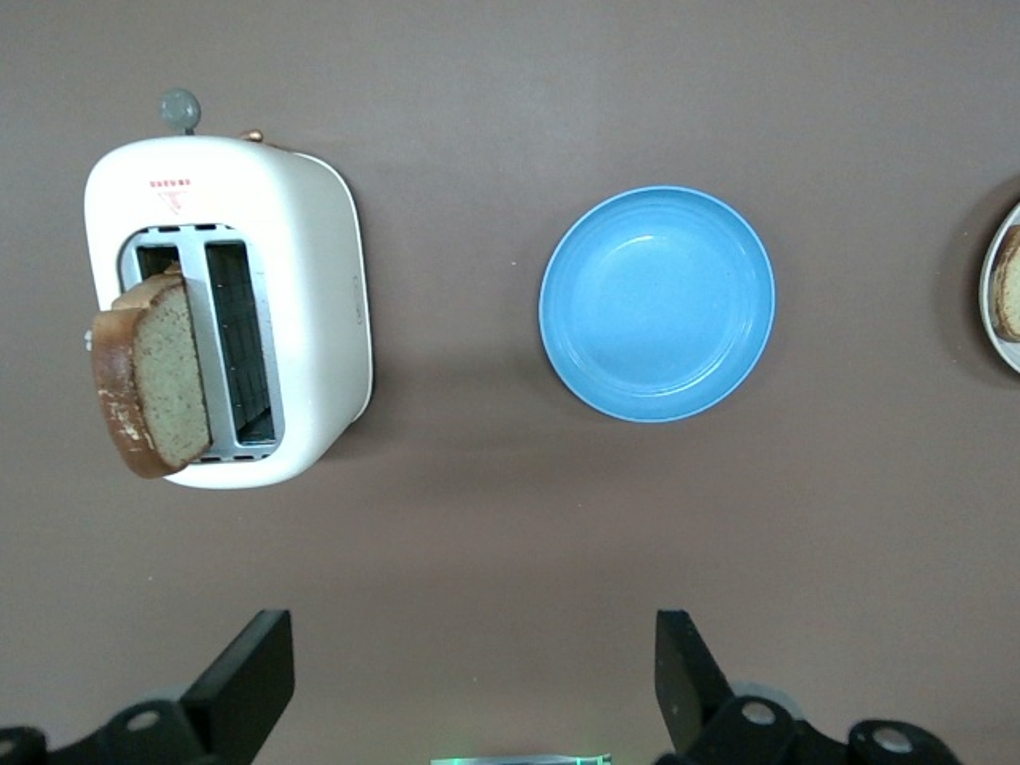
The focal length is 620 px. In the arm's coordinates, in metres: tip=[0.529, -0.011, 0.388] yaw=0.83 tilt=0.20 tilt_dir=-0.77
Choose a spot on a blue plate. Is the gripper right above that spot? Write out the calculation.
Blue plate: pixel (657, 303)
Going straight down, the gripper lands at: (504, 333)
Offset right in the picture ≈ 0.132 m
Offset up in the picture ≈ 0.025 m
Picture right, in the arm's axes = (cos(yaw), sin(yaw)) = (cos(0.83), sin(0.83)) = (0.675, 0.738)
Picture up, in the arm's axes = (-sin(yaw), cos(yaw)) = (-0.738, 0.675)
Move = offset right × picture right + offset up × picture up = 0.132 × (0.675, 0.738) + 0.025 × (-0.738, 0.675) = (0.071, 0.114) m
New position = tip + move = (0.529, -0.011) + (0.071, 0.114) = (0.600, 0.103) m
Length of the move = √(0.071² + 0.114²) = 0.134 m
Lined up (within 0.02 m)? 0.134 ≥ 0.02, so no
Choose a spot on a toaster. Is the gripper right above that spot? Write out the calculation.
Toaster: pixel (252, 215)
Going straight down, the gripper lands at: (504, 333)
Offset right in the picture ≈ -0.144 m
Offset up in the picture ≈ 0.106 m
Picture right, in the arm's axes = (cos(yaw), sin(yaw)) = (cos(0.83), sin(0.83)) = (0.675, 0.738)
Picture up, in the arm's axes = (-sin(yaw), cos(yaw)) = (-0.738, 0.675)
Move = offset right × picture right + offset up × picture up = -0.144 × (0.675, 0.738) + 0.106 × (-0.738, 0.675) = (-0.175, -0.035) m
New position = tip + move = (0.529, -0.011) + (-0.175, -0.035) = (0.354, -0.046) m
Length of the move = √((-0.175)² + (-0.035)²) = 0.178 m
Lined up (within 0.02 m)? 0.178 ≥ 0.02, so no
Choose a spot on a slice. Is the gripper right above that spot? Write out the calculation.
Slice: pixel (147, 370)
Going straight down, the gripper lands at: (504, 333)
Offset right in the picture ≈ -0.186 m
Offset up in the picture ≈ 0.027 m, after correcting for the viewing angle (in raw pixels, the point is below the landing spot)
Picture right, in the arm's axes = (cos(yaw), sin(yaw)) = (cos(0.83), sin(0.83)) = (0.675, 0.738)
Picture up, in the arm's axes = (-sin(yaw), cos(yaw)) = (-0.738, 0.675)
Move = offset right × picture right + offset up × picture up = -0.186 × (0.675, 0.738) + 0.027 × (-0.738, 0.675) = (-0.145, -0.119) m
New position = tip + move = (0.529, -0.011) + (-0.145, -0.119) = (0.384, -0.130) m
Length of the move = √((-0.145)² + (-0.119)²) = 0.188 m
Lined up (within 0.02 m)? 0.188 ≥ 0.02, so no
